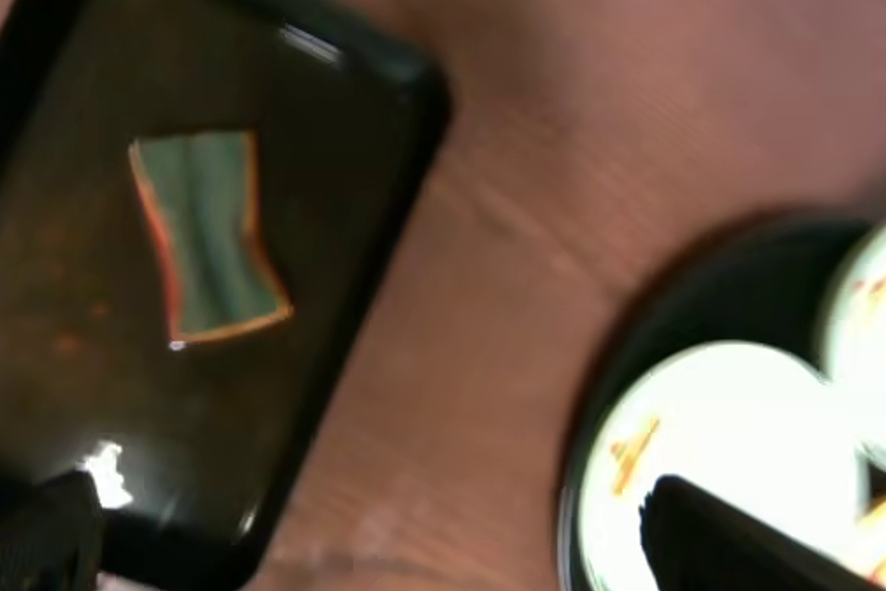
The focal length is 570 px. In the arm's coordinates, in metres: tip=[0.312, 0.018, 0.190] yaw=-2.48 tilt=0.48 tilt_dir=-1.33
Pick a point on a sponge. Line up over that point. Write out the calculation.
Sponge: at (208, 234)
Spot straight below the gripper: (291, 355)
Gap right in the picture ~ -0.039 m
Gap up in the picture ~ 0.057 m
Picture right, in the arm's axes = (cos(yaw), sin(yaw)) = (cos(-2.48), sin(-2.48)) = (-0.789, -0.614)
Picture up, in the arm's axes = (-sin(yaw), cos(yaw)) = (0.614, -0.789)
Move = gap right * picture right + gap up * picture up = -0.039 * (-0.789, -0.614) + 0.057 * (0.614, -0.789) = (0.066, -0.021) m
New position = tip + move = (0.312, 0.018) + (0.066, -0.021) = (0.378, -0.003) m
Length of the move = sqrt(0.066**2 + (-0.021)**2) = 0.069 m
Lined up before moving (within 0.02 m)? 0.069 >= 0.02, so no
